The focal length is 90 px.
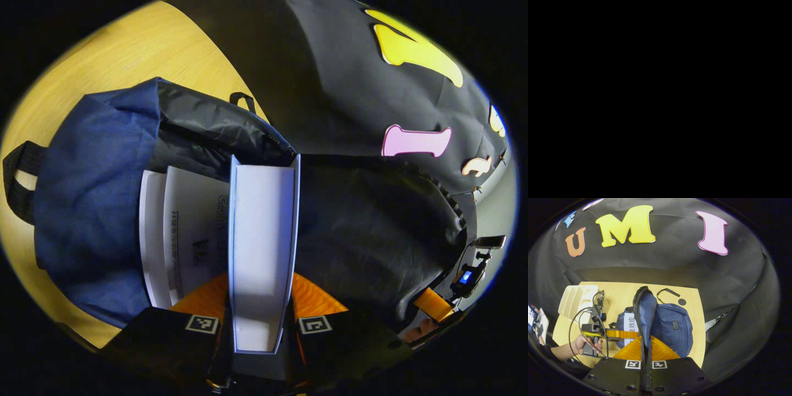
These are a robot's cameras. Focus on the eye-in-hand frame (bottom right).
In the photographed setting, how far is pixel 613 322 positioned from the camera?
431 mm

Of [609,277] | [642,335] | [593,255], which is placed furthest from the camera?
[609,277]

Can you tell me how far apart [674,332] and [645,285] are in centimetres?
43.1

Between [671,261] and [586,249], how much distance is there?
0.621 metres

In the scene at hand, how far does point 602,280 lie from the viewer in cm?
64.6

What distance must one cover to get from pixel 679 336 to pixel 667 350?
311 millimetres

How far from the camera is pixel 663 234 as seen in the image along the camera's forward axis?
0.331 meters

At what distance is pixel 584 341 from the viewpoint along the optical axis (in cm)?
16.3

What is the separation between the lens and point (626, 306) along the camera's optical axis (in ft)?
1.703

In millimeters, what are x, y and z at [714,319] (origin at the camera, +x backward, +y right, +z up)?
(-965, 728, -319)

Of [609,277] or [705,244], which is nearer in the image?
[705,244]

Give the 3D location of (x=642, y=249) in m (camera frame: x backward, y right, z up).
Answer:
(-0.419, -0.090, 0.301)

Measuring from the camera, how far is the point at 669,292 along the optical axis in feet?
1.996

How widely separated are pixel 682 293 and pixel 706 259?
1.031ft

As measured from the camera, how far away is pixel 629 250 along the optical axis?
1.395 feet

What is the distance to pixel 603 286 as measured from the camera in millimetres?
623

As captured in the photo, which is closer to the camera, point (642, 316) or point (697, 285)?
point (642, 316)

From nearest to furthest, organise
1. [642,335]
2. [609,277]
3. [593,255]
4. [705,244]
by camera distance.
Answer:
[642,335] → [705,244] → [593,255] → [609,277]

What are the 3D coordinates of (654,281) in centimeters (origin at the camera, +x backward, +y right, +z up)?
(-61.2, -3.8, 12.8)

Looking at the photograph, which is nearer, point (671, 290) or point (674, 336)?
point (674, 336)

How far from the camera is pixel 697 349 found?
0.361 metres

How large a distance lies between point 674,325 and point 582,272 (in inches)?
35.93

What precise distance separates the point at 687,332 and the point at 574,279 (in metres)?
1.254
